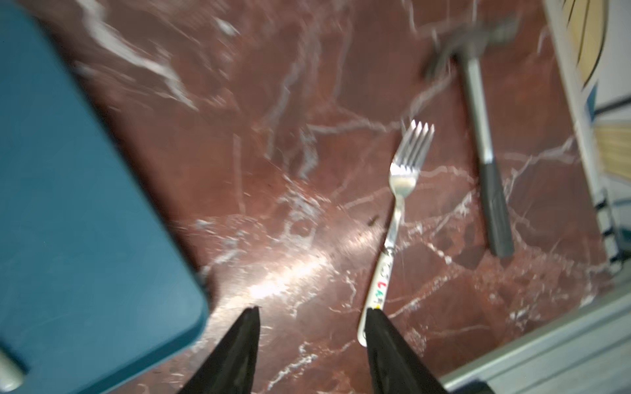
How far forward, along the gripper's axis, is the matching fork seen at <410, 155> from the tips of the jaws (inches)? 4.4 inches or so.
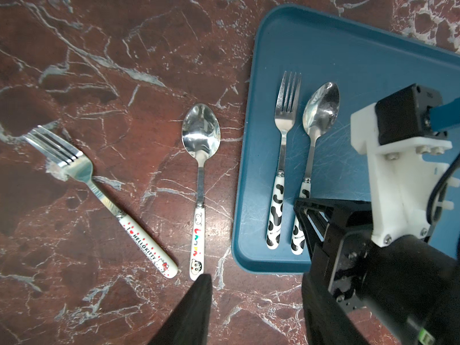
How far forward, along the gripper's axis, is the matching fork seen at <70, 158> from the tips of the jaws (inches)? 4.1 inches or so.
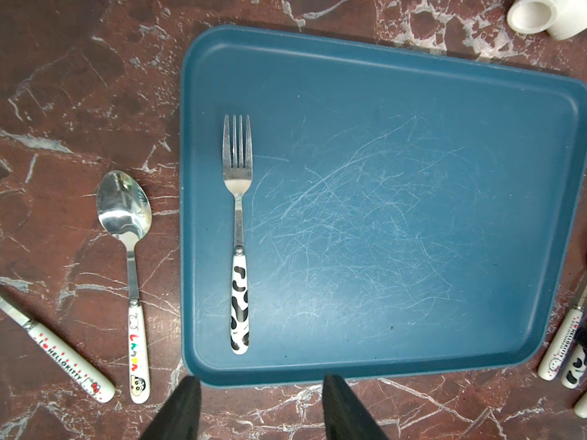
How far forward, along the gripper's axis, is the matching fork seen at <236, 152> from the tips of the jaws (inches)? 5.8 inches or so.
